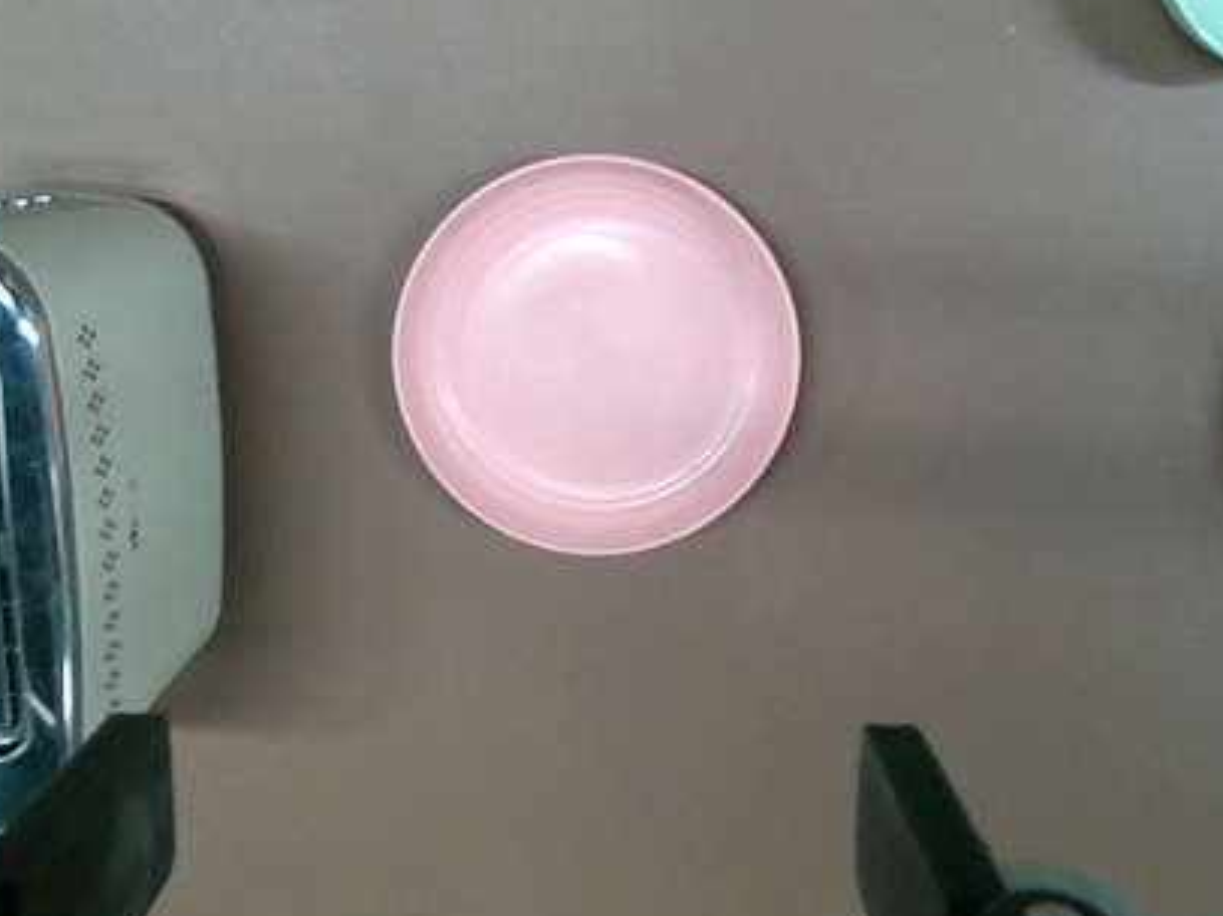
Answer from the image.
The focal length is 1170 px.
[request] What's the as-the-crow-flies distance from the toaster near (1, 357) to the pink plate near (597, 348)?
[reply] About 10.8 inches.
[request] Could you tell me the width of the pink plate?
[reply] About 7.8 inches.
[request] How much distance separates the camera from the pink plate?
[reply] About 23.3 inches.
